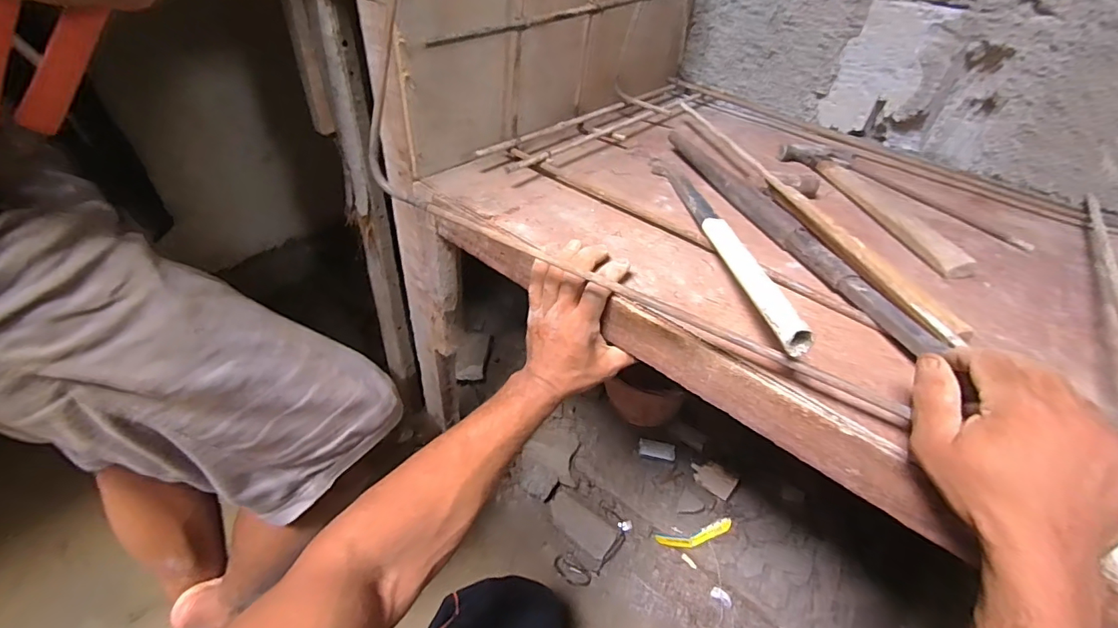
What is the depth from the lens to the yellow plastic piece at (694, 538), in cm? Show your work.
Opposite edges: (655, 541), (732, 523)
True size parallel to the image plane: about 14.6 cm
Size in pixels = sqrt((732 - 655)^2 + (541 - 523)^2) = 79 px
Focal length: about 490 px
Depth = focal length * true size / size in pixels = 490 * 14.6 / 79 = 90.6 cm
